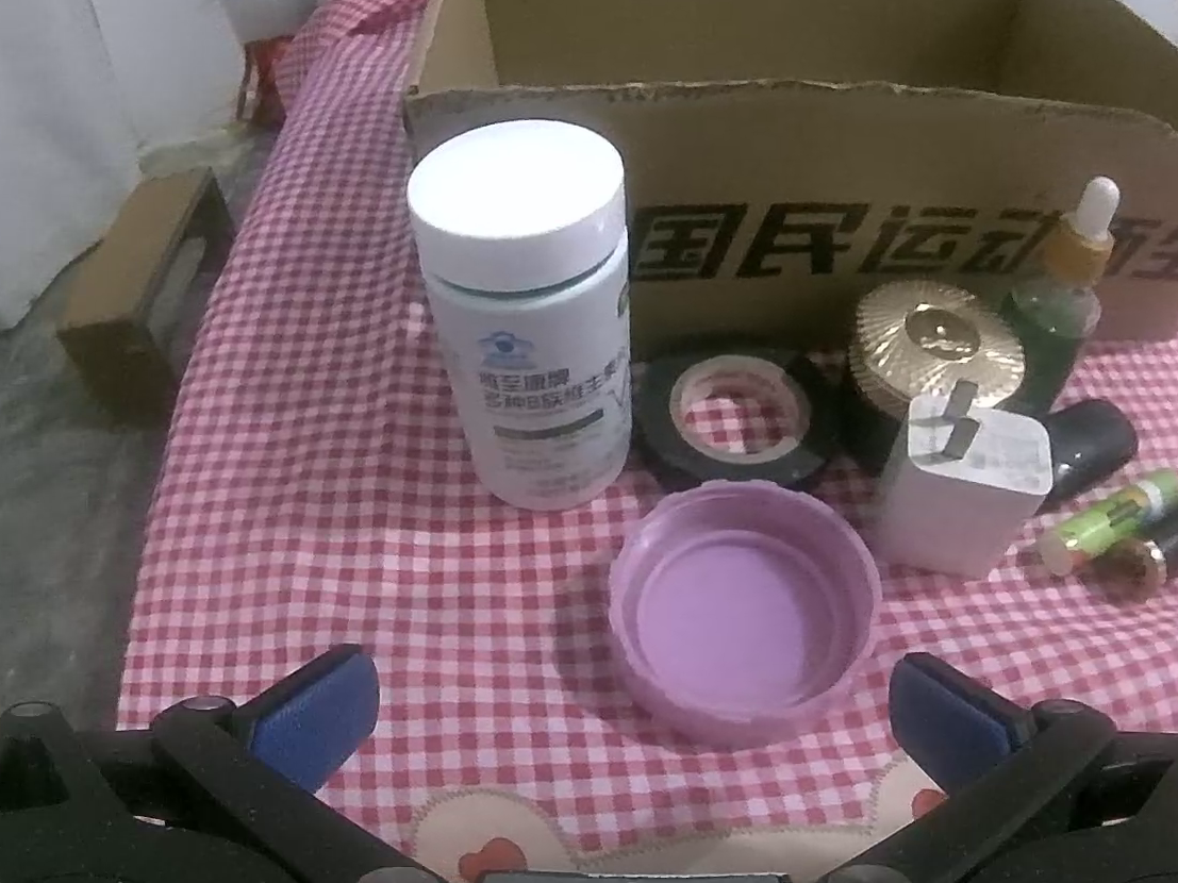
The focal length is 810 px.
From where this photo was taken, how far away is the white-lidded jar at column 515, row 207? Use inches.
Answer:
6.3 in
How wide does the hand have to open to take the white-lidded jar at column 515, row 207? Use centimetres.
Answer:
4.6 cm
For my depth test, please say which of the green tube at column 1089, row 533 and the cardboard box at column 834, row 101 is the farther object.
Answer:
the green tube
